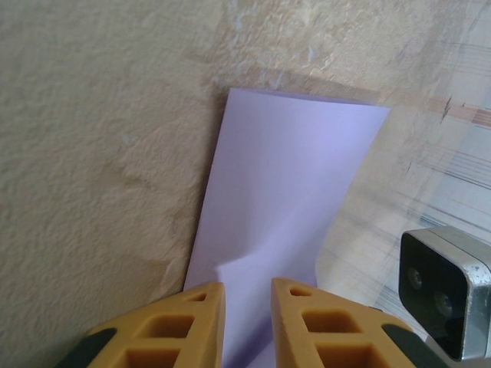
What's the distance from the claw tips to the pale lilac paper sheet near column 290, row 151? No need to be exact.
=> 0.05 m.
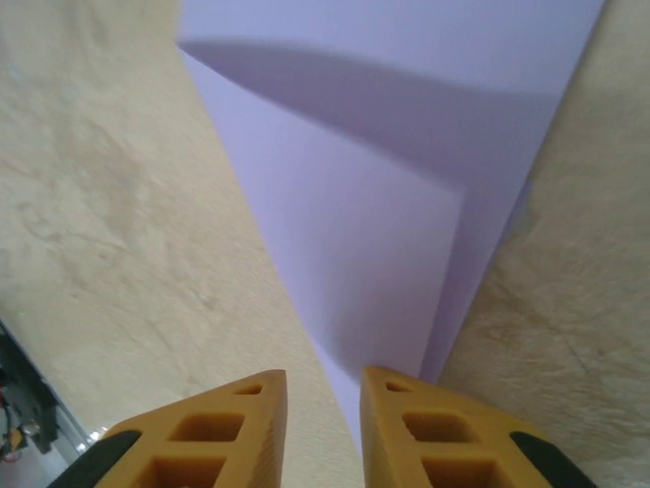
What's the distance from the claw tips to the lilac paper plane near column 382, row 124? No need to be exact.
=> 0.06 m.
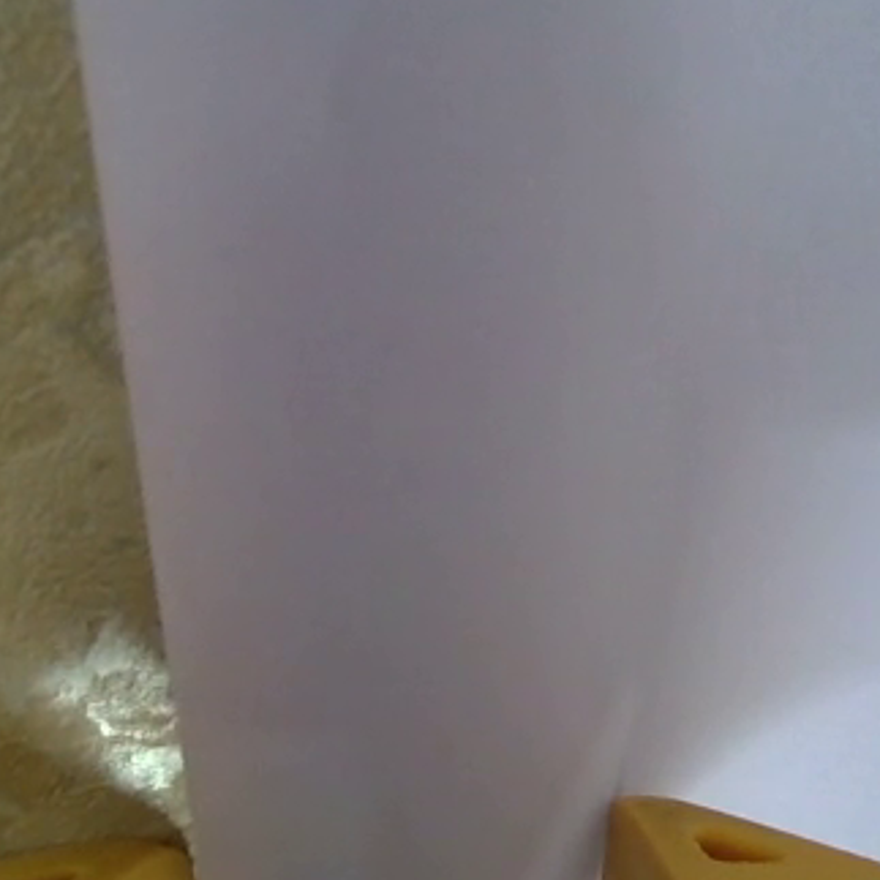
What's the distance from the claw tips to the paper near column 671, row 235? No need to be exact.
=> 0.06 m.
